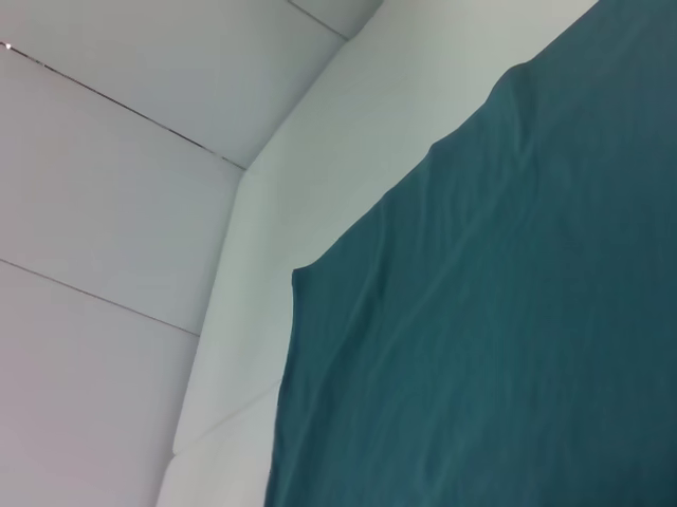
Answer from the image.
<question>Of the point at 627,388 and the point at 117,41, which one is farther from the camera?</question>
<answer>the point at 117,41</answer>
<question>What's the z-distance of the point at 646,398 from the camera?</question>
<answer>12 in</answer>
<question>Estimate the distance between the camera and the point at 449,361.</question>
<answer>18 in</answer>
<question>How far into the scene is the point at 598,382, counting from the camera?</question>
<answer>14 in</answer>
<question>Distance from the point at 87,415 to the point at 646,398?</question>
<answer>34 in</answer>
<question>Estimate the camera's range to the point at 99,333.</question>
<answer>41 in</answer>
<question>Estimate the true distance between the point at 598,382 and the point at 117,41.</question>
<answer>41 in</answer>
